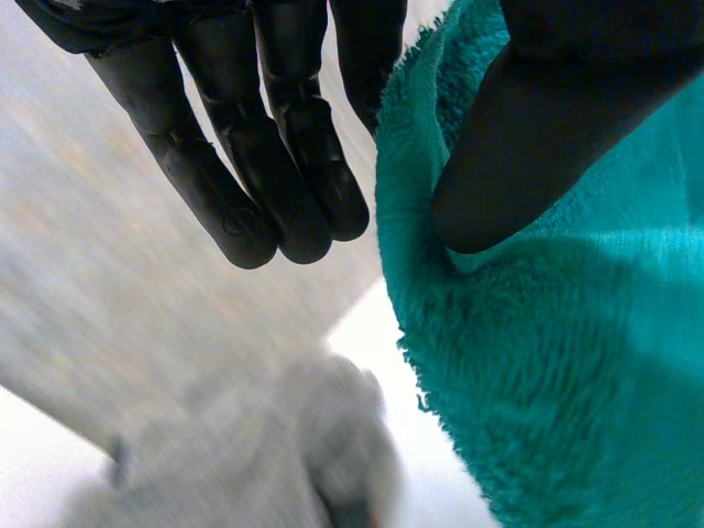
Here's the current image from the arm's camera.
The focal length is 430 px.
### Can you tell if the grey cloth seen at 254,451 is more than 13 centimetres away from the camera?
Yes

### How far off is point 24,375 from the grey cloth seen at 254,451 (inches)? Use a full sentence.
In the real scene, the grey cloth seen at 254,451 and point 24,375 are separated by 16.8 inches, point to point.

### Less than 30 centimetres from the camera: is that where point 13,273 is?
No

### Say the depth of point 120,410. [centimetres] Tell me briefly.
The distance from the camera to point 120,410 is 60.6 centimetres.

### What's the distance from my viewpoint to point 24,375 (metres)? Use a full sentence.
Relative to the camera, point 24,375 sits at a depth of 0.552 metres.

